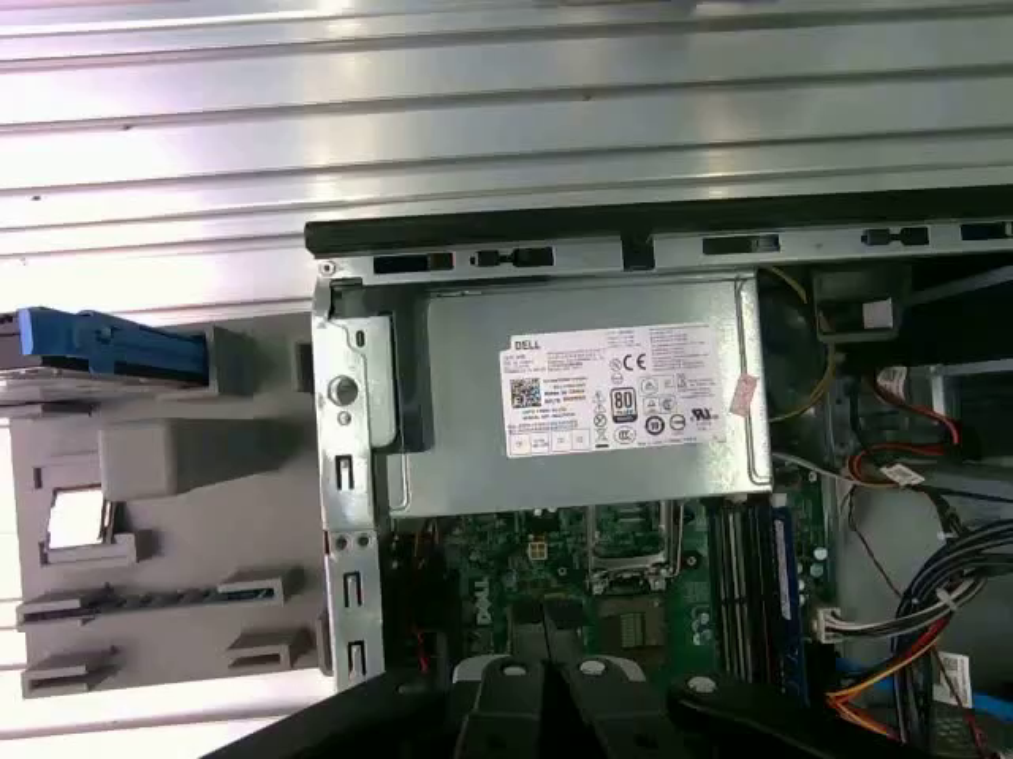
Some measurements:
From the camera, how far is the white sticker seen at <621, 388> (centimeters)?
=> 22.1 centimeters, roughly.
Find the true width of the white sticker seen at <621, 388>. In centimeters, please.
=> 4.2 centimeters wide.
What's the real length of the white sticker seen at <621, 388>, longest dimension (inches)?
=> Estimated 3.0 inches.
